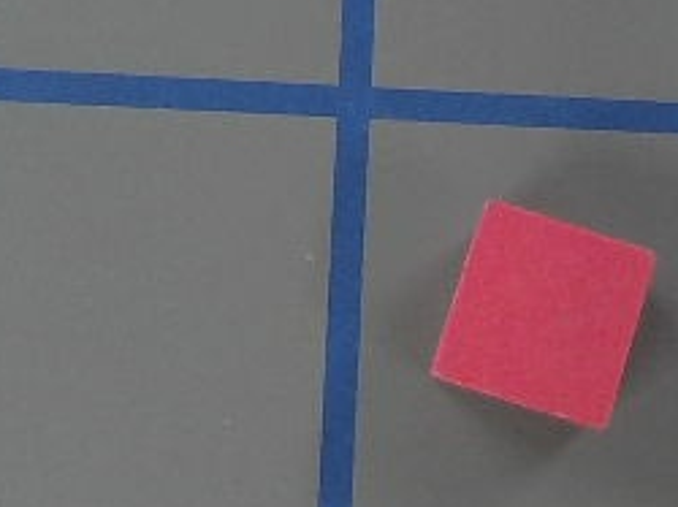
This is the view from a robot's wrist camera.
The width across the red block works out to 1.9 inches.
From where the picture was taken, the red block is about 13.3 inches away.
